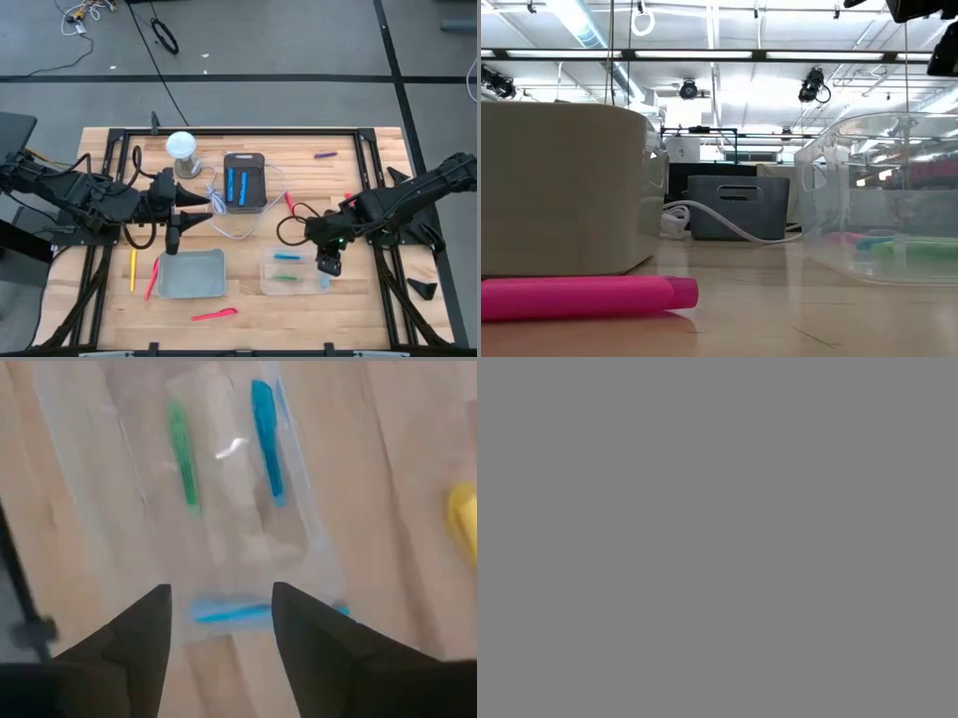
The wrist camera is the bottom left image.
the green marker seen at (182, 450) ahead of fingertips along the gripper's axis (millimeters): 167
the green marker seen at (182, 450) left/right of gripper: left
